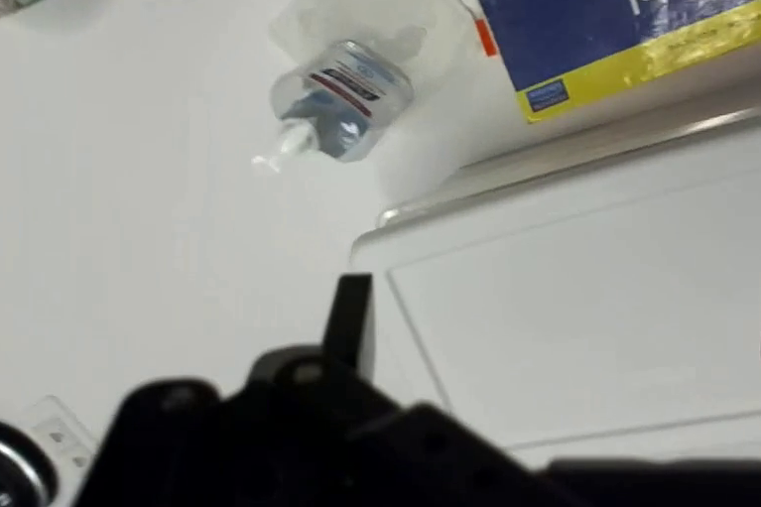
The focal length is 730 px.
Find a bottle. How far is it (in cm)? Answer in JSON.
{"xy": [343, 95], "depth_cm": 46.0}
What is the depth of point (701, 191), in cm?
39.2
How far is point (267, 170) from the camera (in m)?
0.606
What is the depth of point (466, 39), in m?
0.515
